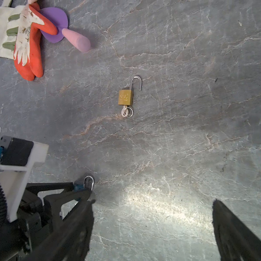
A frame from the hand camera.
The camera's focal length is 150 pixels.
The depth of the ringed key at <126, 112> is 256 mm.
The distance from the camera to the surface at <143, 75> is 247 mm.
The brass padlock at <125, 97> sits 252 mm from the camera.
The camera is separated from the surface at <247, 50> by 168 mm.
The distance from the camera to the surface at <150, 226> is 230 mm.
The direct distance between the ringed key at <126, 112> and the brass padlock at <125, 97> works out to 23 mm.
Measured from the camera, the surface at <76, 148> is 322 mm away.
